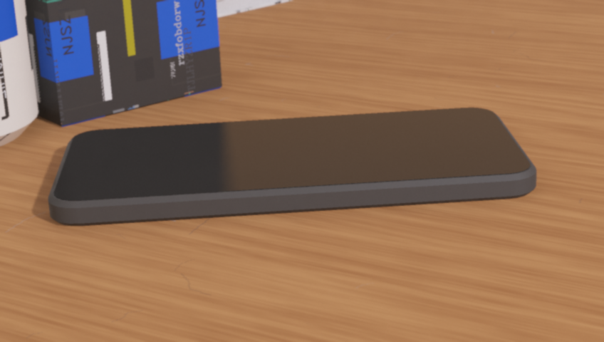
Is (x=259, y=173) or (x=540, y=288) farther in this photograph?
(x=259, y=173)

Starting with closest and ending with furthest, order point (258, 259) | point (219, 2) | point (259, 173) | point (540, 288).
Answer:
1. point (540, 288)
2. point (258, 259)
3. point (259, 173)
4. point (219, 2)

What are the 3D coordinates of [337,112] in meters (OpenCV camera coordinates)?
(0.013, -0.022, 0.464)

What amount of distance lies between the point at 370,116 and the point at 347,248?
0.318 ft

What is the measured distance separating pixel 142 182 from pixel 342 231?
0.07 metres

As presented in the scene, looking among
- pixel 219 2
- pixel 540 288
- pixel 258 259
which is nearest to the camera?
pixel 540 288

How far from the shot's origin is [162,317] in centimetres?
30.8

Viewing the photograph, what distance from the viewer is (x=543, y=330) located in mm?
292

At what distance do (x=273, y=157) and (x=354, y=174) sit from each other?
0.106ft

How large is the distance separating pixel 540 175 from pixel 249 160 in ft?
0.31

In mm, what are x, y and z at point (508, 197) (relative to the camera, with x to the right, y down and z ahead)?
(63, 8, 372)

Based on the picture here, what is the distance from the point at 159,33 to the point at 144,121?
37 mm

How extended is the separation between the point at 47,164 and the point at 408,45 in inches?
7.86

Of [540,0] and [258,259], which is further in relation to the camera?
[540,0]

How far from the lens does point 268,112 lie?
1.535 feet

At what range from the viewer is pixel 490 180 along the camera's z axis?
369 millimetres

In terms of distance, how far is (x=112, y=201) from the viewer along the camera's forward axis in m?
0.36

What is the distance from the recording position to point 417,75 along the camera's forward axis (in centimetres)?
50.8

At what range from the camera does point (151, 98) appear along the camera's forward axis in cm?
48.1

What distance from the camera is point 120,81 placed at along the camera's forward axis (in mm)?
471

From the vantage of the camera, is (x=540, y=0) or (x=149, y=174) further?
(x=540, y=0)

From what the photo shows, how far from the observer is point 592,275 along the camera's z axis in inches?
12.60

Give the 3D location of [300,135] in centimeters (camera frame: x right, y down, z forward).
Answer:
(0.0, -1.2, 41.3)
